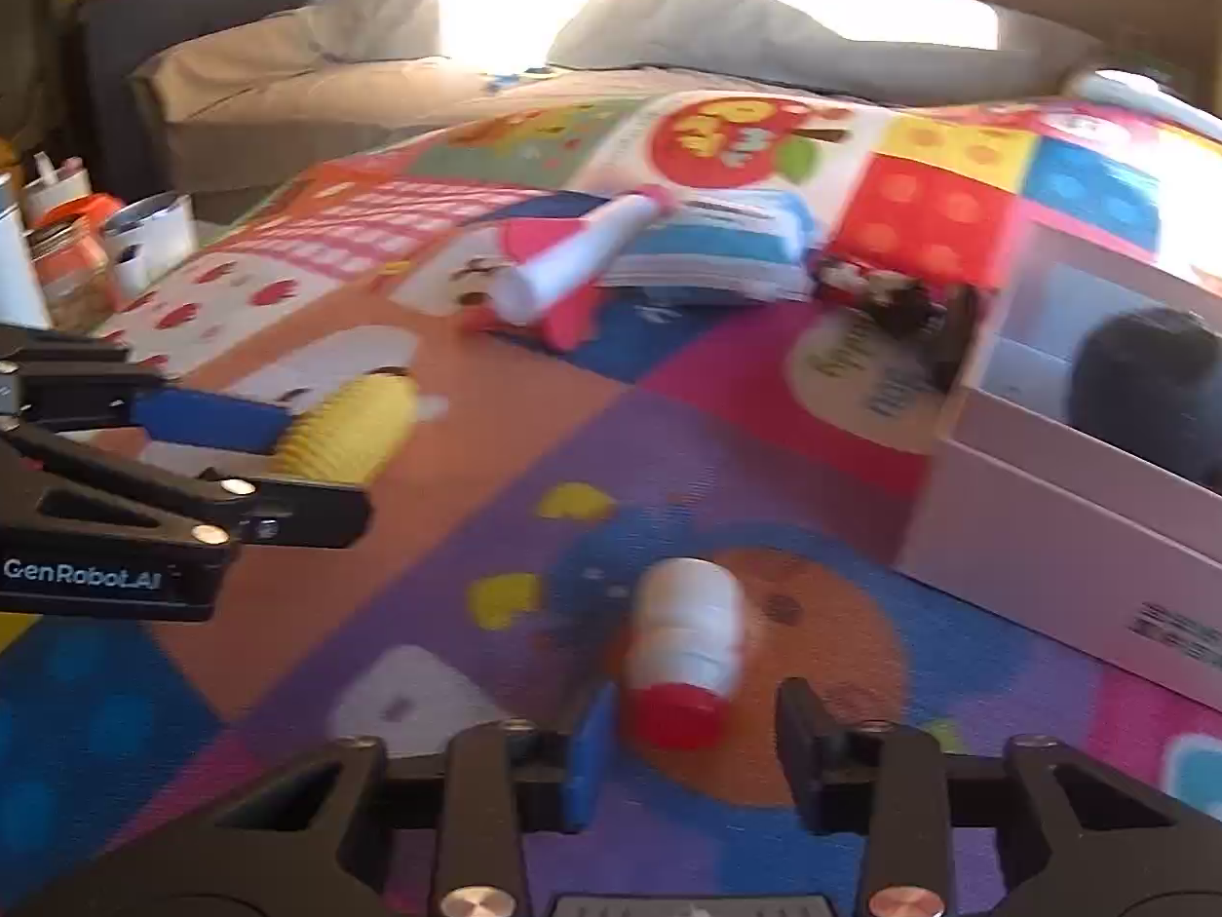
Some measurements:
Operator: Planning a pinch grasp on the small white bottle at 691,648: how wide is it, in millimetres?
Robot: 28 millimetres
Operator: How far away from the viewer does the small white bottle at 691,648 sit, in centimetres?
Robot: 16.4 centimetres
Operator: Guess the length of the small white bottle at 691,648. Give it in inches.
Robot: 1.9 inches
